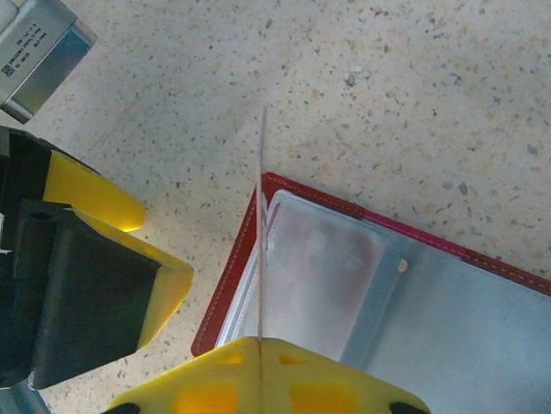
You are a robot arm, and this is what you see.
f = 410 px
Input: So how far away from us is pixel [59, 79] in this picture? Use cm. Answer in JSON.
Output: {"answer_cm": 14.4}
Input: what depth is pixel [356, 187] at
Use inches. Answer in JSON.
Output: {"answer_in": 7.3}
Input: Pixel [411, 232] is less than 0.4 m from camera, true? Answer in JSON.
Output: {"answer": true}
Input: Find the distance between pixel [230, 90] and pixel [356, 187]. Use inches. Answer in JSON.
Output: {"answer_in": 3.8}
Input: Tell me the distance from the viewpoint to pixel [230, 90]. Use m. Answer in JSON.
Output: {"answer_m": 0.232}
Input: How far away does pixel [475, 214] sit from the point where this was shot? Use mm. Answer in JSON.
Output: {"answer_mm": 158}
